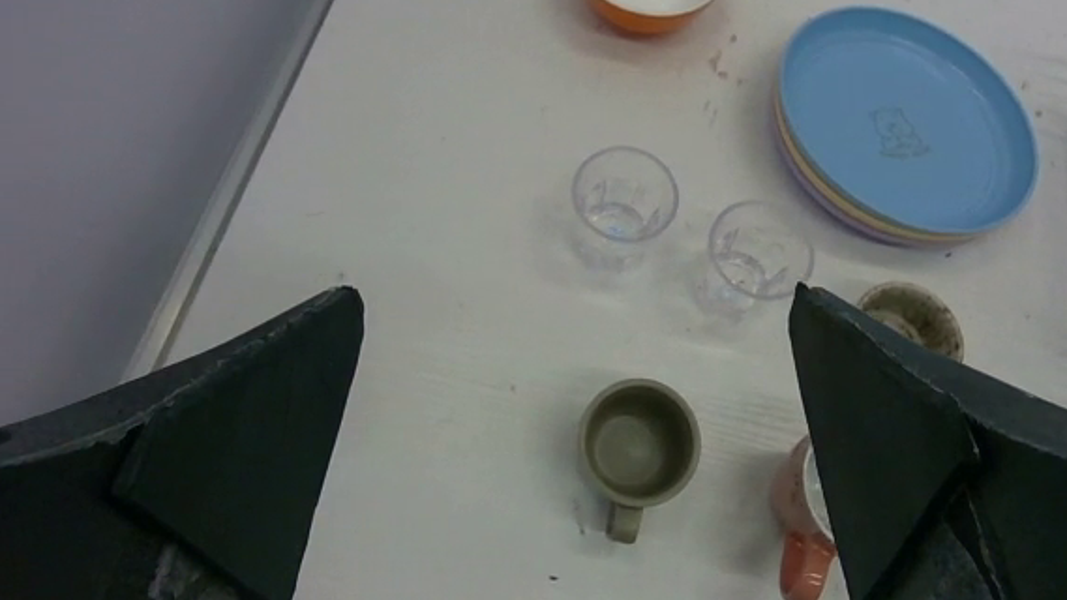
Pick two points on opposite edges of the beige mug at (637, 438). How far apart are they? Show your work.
Physical span ≈ 6.6 cm
Edge pixels: (617, 382), (660, 502)
Apparent span = √((660 − 617)² + (502 − 382)²) = 127 px
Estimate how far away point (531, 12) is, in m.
0.57
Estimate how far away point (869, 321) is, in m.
0.12
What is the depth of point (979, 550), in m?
0.08
